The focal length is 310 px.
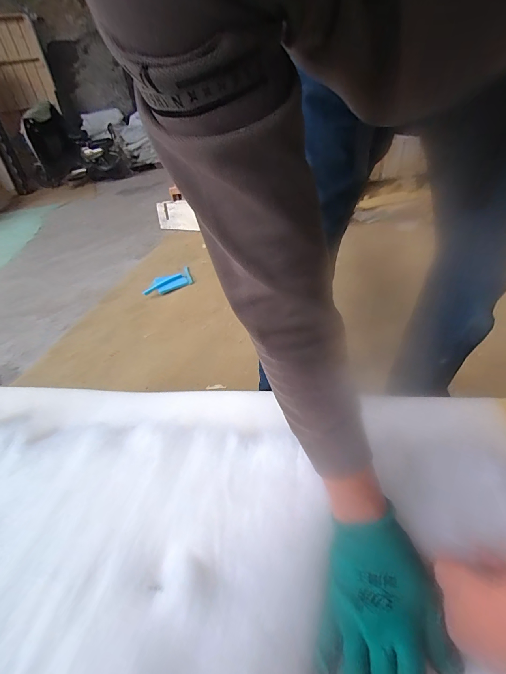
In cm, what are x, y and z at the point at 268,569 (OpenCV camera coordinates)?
(1.8, 27.0, 35.4)

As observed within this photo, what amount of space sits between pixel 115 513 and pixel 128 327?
3.833 ft

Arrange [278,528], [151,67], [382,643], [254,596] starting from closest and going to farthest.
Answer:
[151,67], [382,643], [254,596], [278,528]

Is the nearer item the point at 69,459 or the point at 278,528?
the point at 278,528

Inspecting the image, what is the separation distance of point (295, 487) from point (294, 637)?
146 millimetres

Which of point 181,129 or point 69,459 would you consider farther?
point 69,459

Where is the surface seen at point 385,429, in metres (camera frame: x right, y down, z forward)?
(0.193, 0.135, 0.444)

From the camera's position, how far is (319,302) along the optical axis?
25.8cm

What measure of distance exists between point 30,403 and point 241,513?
481 mm

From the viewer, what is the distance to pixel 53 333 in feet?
4.86

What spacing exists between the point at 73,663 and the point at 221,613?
0.490 feet

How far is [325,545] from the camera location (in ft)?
1.17

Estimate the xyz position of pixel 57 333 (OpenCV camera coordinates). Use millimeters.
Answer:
(-949, -18, 1481)

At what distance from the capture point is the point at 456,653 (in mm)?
294

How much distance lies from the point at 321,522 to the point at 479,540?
0.552 ft

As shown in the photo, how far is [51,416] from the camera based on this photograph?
0.57 metres

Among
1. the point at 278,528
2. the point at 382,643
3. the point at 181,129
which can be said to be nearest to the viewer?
the point at 181,129

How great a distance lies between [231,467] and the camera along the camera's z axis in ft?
1.47

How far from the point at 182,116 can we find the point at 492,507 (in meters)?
0.50

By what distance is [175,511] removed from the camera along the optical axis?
0.41m

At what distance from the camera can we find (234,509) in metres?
0.41

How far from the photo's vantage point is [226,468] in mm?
448

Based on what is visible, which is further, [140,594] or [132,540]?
[132,540]
